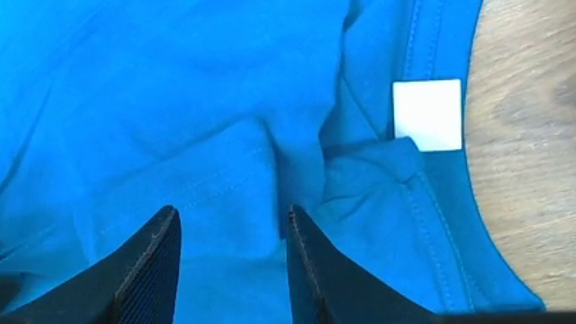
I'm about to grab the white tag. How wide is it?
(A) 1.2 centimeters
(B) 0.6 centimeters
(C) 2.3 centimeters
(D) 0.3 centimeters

(C) 2.3 centimeters

